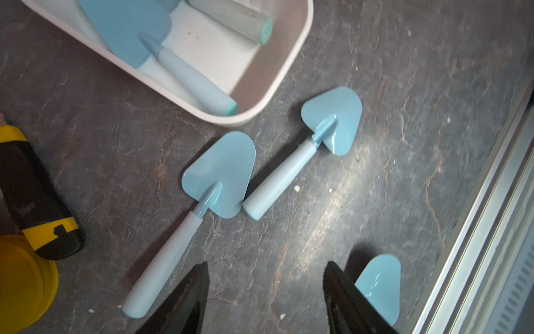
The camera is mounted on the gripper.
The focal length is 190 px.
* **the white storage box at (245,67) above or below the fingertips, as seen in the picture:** above
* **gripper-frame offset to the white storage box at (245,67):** 2.3 cm to the left, 8.4 cm up, 19.5 cm forward
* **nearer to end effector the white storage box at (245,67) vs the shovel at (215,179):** the shovel
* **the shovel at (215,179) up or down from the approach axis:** down
